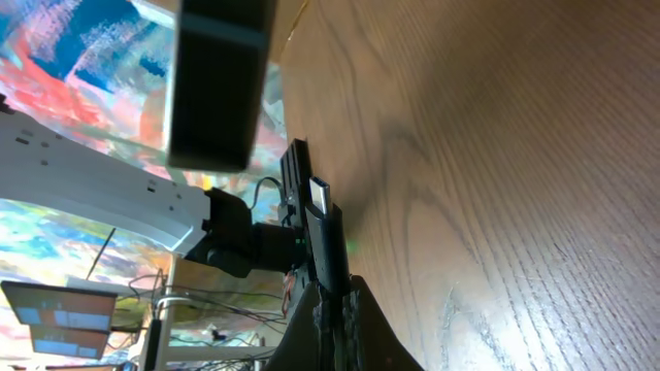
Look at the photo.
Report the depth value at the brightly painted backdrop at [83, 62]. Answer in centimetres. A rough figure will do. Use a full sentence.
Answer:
In camera coordinates, the brightly painted backdrop at [83, 62] has a depth of 80 centimetres.
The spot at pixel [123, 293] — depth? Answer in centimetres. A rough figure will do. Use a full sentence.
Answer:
The camera sees the spot at pixel [123, 293] at a depth of 146 centimetres.
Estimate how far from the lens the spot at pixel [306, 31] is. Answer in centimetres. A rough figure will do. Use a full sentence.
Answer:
The spot at pixel [306, 31] is at a depth of 70 centimetres.
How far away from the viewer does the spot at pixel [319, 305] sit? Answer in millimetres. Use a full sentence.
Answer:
The spot at pixel [319, 305] has a depth from the camera of 80 millimetres.
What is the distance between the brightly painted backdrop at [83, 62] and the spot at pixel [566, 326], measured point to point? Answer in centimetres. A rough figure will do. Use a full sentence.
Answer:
Going straight from the brightly painted backdrop at [83, 62] to the spot at pixel [566, 326] covers 102 centimetres.
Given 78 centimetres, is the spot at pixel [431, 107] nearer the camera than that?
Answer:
yep
